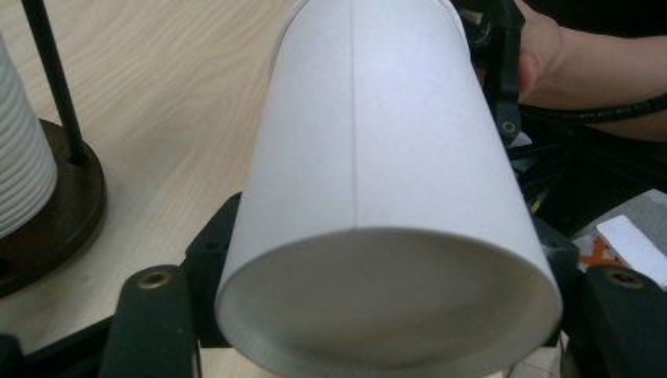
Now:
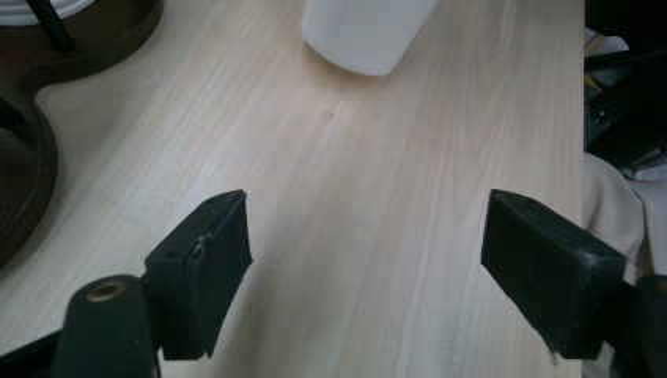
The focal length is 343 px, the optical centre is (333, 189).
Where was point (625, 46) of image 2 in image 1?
[529, 140]
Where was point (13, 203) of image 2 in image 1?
out of view
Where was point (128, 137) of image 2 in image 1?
hidden
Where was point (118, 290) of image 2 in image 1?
on the gripper
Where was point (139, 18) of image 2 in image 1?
[78, 225]
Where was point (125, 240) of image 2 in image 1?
out of view
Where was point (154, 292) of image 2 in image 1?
on the gripper
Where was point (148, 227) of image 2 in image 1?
out of view
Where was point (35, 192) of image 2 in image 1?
out of view
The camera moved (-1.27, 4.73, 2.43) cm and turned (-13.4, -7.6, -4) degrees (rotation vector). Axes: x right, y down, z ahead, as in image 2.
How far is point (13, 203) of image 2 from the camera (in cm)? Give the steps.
In image 1: out of view, so can't triangulate
Depth by eye: about 11.4 cm
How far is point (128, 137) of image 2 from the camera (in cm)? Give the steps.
In image 1: hidden, so can't triangulate
Depth by eye: about 14.3 cm
